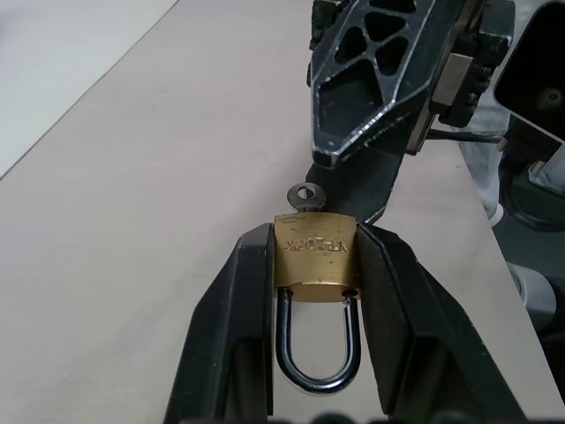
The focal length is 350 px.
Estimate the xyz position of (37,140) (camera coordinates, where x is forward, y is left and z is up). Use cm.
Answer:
(30.1, 21.4, 6.4)

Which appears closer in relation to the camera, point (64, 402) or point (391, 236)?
point (391, 236)

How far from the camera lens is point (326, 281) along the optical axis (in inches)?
3.44

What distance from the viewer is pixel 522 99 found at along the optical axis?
0.455ft

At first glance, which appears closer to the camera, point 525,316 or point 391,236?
point 391,236

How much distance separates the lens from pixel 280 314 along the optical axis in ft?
0.29

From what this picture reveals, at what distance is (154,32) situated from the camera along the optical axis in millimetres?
454

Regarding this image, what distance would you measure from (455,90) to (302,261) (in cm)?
8.1

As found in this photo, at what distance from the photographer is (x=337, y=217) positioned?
0.10 m

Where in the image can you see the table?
(132,221)

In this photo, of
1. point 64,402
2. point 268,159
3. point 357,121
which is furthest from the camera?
point 268,159

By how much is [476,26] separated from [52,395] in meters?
0.24

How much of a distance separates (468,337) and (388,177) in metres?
0.06

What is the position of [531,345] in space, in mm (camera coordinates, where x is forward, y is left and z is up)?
(208, -151, -81)

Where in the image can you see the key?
[305, 197]

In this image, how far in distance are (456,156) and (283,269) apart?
30.3cm

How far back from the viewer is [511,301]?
22.8 centimetres

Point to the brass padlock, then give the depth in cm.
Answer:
(314, 257), 9.1 cm

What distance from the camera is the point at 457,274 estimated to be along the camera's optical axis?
23.9 cm

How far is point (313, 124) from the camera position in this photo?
0.07 m
